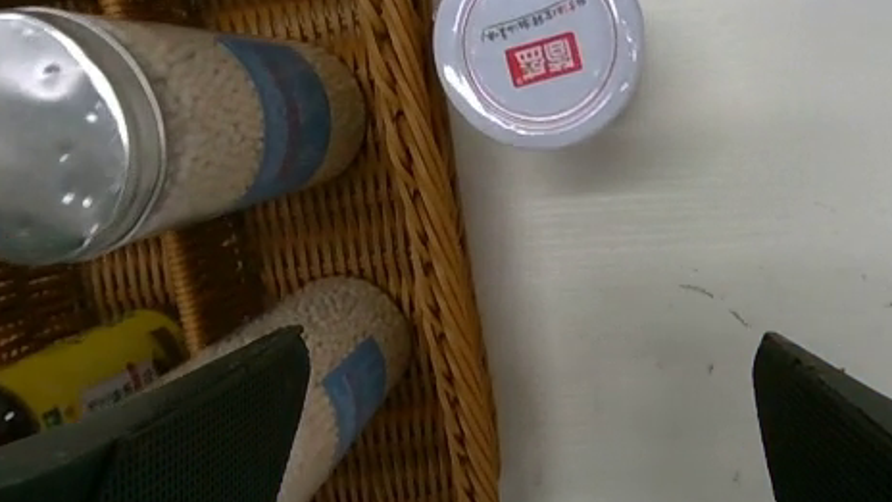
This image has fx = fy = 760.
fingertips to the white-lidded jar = 10.4 centimeters.
